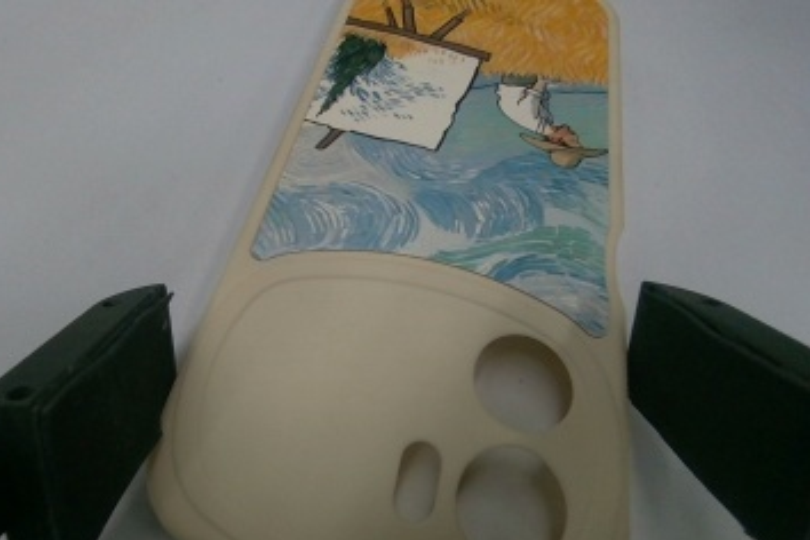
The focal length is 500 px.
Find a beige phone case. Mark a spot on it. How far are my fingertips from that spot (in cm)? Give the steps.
Where the fingertips would meet: pixel (389, 307), depth ~ 11.4 cm
Beige phone case: pixel (394, 417), depth ~ 8.7 cm
Forward = object depth - fingertip depth = 8.7 - 11.4 = -2.7 cm
Right of the fingertips ~ -0.1 cm
Down from the fingertips ~ 1.8 cm
Distance = sqrt(forward**2 + right**2 + down**2) = sqrt((-2.7)**2 + (-0.1)**2 + 1.8**2) = 3.2 cm
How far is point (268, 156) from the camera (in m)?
0.13
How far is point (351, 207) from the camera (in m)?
0.11
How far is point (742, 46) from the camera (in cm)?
15.2
